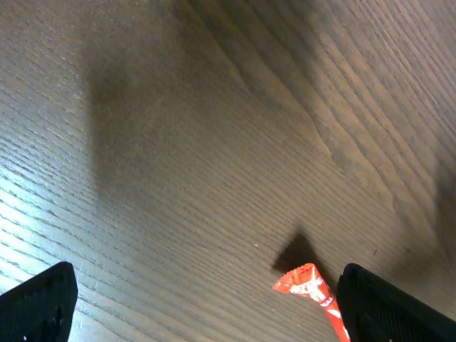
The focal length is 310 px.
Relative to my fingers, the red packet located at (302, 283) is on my right.
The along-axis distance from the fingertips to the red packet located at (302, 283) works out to 9.5 cm.
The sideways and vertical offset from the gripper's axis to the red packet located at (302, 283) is 7.2 cm to the right and 10.0 cm down.
